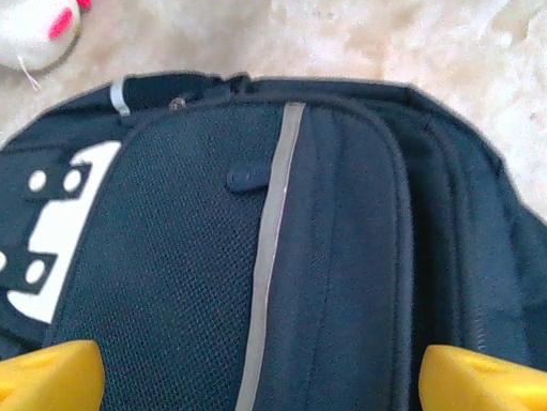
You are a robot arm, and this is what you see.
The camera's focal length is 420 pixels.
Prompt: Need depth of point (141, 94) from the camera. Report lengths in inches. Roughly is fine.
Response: About 12 in

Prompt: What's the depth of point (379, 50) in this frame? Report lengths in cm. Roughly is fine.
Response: About 34 cm

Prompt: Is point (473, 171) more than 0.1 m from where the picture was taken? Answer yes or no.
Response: Yes

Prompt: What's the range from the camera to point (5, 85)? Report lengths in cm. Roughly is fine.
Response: About 53 cm

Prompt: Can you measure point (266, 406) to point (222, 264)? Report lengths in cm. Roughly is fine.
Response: About 6 cm

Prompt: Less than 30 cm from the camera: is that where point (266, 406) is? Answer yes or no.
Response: Yes

